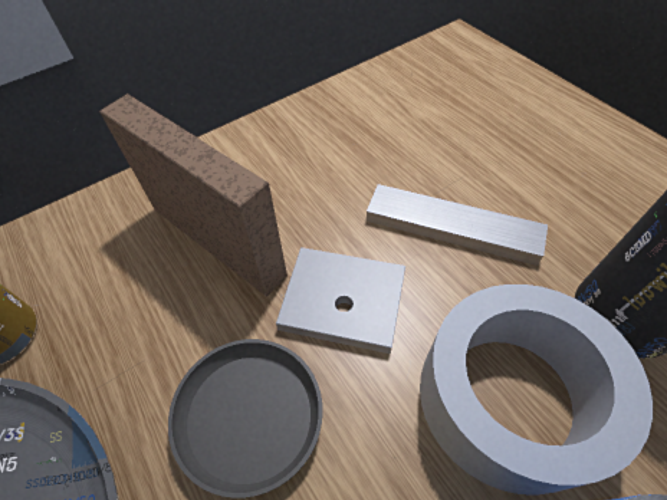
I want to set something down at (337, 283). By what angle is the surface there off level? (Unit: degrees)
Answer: 0
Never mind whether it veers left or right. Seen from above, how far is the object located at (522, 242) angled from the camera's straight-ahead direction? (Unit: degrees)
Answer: 69
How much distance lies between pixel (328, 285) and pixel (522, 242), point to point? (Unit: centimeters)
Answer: 14.9
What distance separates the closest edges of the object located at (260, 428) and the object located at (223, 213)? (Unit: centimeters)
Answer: 4.1
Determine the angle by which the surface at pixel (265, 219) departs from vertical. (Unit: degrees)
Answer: 0
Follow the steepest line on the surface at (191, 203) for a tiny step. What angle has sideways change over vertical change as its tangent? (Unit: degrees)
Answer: 0
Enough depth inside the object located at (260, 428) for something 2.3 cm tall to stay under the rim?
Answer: No.
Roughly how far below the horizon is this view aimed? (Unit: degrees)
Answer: 55
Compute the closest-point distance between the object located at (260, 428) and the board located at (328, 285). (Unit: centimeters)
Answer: 1.6
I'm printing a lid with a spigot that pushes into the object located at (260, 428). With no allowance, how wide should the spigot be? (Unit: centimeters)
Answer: 9.0
